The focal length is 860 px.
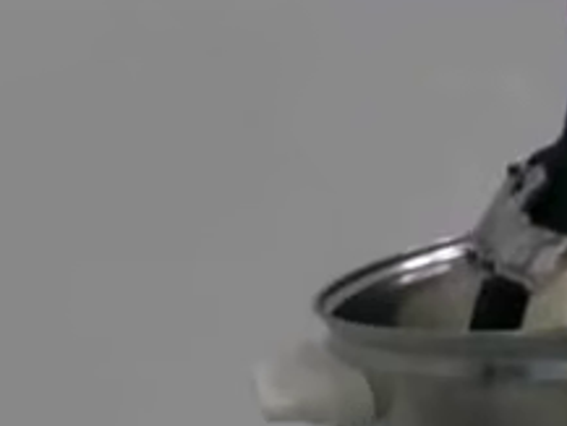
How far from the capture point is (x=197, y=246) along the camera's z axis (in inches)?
26.97

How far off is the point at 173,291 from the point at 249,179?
10.7 centimetres

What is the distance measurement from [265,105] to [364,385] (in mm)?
376

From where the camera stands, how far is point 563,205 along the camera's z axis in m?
0.406

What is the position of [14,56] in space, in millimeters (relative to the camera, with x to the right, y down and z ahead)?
(-205, -120, 638)

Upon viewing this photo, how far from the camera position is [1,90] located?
637 mm

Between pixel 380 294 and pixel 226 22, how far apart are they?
0.976 ft

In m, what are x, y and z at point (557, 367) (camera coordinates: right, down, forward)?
(0.084, 0.049, 0.290)

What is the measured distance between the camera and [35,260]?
0.651m

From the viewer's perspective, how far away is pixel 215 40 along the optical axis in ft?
2.226

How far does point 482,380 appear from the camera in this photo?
0.305 m

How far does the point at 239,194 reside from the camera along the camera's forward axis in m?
0.691

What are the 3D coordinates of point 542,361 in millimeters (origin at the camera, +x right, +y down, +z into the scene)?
(80, 48, 292)

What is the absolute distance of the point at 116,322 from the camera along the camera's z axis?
672mm

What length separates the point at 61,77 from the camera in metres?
0.649

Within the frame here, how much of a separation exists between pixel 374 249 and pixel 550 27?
0.727 feet

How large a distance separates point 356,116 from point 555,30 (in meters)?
0.173
